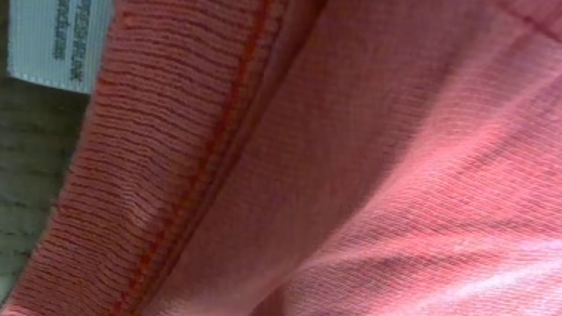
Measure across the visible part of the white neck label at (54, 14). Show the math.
Real size ≈ 1.1 cm
Edge pixels: (8, 11), (110, 19)
Size in the image = √((110 − 8)² + (19 − 11)²) = 102 px
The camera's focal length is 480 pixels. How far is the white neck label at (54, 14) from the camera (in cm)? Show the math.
Distance from the camera = focal length × real size / size in the image = 480 × 1.1 / 102 = 5.2 cm
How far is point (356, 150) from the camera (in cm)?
6.6
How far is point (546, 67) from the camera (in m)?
0.06
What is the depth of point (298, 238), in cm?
7.4
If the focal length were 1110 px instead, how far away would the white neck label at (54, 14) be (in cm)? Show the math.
Distance from the camera = focal length × real size / size in the image = 1110 × 1.1 / 102 = 12.0 cm
